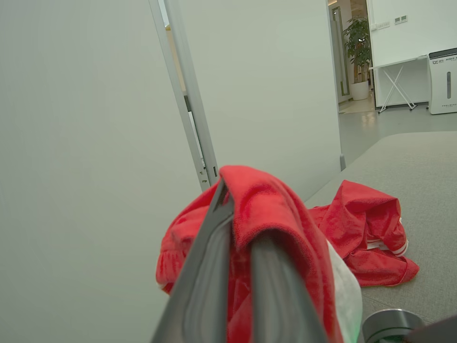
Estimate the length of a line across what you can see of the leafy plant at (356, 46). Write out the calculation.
Real size ~ 116.5 cm
Edge pixels: (355, 16), (359, 81)
Apparent size = sqrt((359 - 355)**2 + (81 - 16)**2) = 65 px
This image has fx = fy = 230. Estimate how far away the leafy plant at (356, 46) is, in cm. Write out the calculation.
Distance = focal length * real size / apparent size = 230 * 116.5 / 65 = 412.2 cm
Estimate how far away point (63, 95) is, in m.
0.493
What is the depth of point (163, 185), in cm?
66.2
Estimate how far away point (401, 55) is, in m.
3.190
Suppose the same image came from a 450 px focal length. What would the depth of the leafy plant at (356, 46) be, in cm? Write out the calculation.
Distance = focal length * real size / apparent size = 450 * 116.5 / 65 = 806.5 cm
